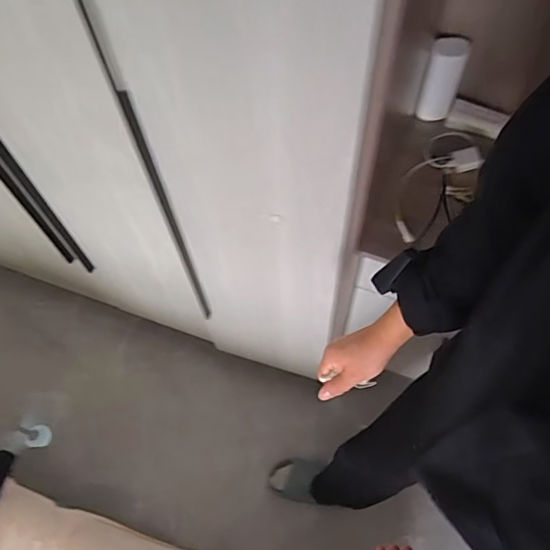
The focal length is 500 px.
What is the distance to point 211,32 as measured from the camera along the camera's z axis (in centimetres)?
63.7

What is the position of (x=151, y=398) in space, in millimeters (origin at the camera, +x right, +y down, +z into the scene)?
(-415, 422, 1683)

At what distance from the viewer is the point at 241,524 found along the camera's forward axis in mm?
1469

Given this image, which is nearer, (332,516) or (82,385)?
(332,516)

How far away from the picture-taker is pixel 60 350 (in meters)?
1.726

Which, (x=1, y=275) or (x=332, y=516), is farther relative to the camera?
(x=1, y=275)

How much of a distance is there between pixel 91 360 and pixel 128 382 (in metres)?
0.149

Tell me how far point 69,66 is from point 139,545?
1020mm

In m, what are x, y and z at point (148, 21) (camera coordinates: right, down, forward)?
(-0.145, -0.290, 0.610)

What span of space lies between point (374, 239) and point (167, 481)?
1042 millimetres

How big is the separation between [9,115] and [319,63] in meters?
0.515

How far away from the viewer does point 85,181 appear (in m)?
0.973

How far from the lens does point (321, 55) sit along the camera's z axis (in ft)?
2.289

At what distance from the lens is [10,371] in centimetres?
166.8

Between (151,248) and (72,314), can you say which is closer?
(151,248)

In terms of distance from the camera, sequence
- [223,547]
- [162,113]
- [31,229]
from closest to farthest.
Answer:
1. [162,113]
2. [31,229]
3. [223,547]

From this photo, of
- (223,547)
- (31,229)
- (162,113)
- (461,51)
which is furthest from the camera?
(223,547)

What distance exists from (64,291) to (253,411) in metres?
0.777

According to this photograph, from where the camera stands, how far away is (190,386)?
5.427 feet

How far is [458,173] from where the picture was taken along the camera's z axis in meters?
1.108

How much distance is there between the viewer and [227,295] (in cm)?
121.6

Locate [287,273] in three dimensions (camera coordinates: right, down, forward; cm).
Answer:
(2.6, -0.1, 104.0)

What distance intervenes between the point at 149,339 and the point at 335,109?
119.9 centimetres
